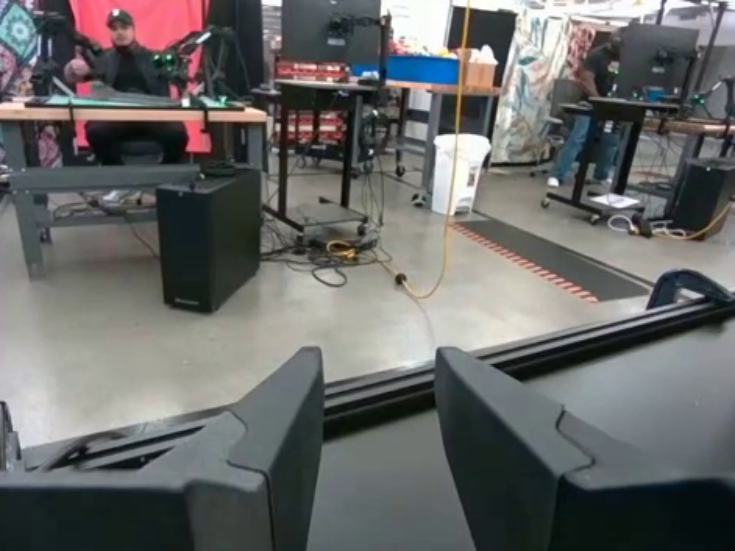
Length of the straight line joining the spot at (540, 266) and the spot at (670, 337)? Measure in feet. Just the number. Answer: 8.5
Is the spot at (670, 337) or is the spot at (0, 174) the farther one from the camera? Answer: spot at (0, 174)
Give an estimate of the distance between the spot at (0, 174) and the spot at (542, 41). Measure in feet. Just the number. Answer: 15.7
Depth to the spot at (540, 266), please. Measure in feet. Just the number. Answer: 10.0
